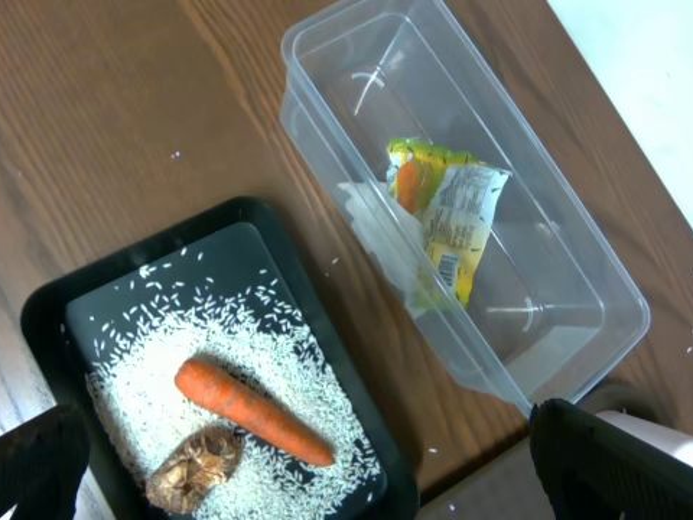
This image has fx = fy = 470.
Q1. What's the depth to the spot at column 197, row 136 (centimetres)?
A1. 38.2cm or so.

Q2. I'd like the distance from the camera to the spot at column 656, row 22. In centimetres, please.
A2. 44.9cm.

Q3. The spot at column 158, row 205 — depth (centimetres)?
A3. About 36.4cm.

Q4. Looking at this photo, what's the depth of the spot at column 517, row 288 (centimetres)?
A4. Around 44.3cm.

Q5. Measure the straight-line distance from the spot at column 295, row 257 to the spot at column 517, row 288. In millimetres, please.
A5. Around 213mm, point to point.

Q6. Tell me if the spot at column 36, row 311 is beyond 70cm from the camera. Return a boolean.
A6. false

